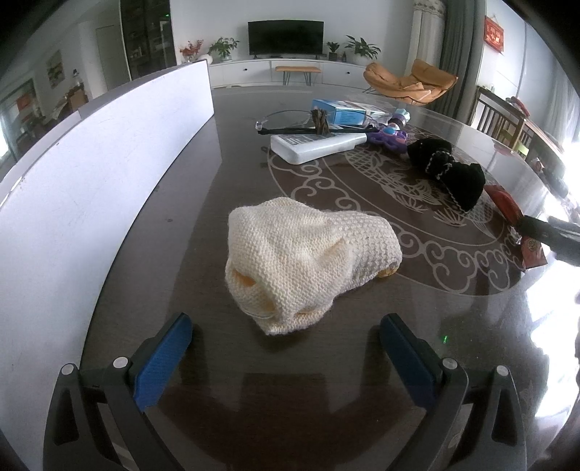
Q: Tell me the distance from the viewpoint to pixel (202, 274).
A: 13.6 centimeters
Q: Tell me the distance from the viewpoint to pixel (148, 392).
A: 6.0 centimeters
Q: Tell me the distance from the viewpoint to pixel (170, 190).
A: 18.7 centimeters
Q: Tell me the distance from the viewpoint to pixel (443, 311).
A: 11.6 centimeters
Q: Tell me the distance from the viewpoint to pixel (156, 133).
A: 17.4 centimeters
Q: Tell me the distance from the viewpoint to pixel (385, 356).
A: 10.3 centimeters
